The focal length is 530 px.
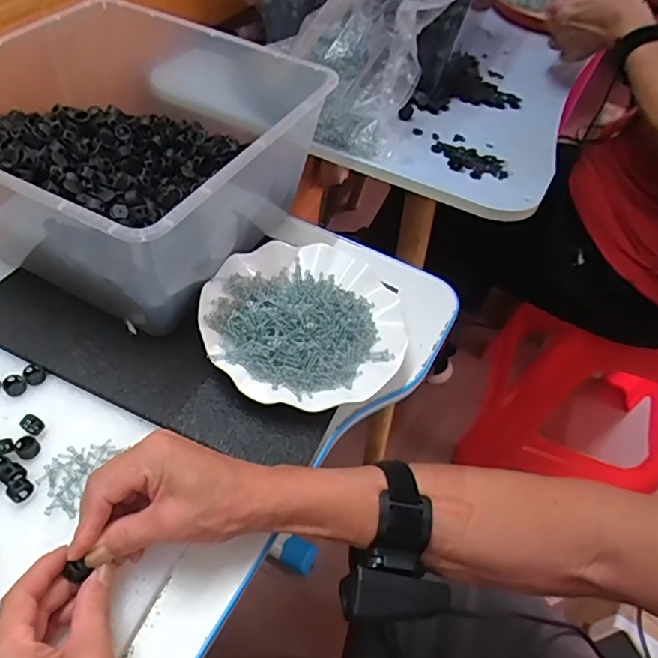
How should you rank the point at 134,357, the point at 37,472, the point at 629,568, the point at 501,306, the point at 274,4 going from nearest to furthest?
the point at 629,568 < the point at 37,472 < the point at 134,357 < the point at 274,4 < the point at 501,306

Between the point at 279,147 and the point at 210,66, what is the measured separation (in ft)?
0.413

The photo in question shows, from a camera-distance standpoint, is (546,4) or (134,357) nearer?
(134,357)

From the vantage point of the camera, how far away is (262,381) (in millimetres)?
434

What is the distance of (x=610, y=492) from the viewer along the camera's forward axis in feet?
1.209

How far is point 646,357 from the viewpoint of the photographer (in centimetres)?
83.6

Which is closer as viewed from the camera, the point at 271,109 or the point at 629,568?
the point at 629,568

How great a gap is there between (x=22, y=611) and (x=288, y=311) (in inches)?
11.82

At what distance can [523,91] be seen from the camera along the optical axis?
75.0 centimetres

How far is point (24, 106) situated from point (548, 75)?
2.231ft

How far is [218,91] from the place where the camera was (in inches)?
24.88

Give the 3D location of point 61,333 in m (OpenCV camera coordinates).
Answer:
(-0.243, 0.005, 0.463)

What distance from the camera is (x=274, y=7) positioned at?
0.733 m

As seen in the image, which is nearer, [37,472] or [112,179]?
[37,472]

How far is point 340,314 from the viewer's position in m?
0.494

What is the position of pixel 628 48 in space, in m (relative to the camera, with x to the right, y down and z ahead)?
(0.351, -0.329, 0.696)

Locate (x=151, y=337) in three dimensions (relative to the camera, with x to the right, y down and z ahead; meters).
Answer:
(-0.161, 0.009, 0.466)

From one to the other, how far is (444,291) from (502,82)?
1.180 ft

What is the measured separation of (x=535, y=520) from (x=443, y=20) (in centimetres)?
57.5

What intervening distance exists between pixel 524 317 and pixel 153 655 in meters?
1.194

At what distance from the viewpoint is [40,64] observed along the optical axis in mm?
560

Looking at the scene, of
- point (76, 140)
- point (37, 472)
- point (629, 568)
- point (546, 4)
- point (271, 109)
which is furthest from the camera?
point (546, 4)

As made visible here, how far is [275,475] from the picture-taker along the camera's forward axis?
35.8 centimetres
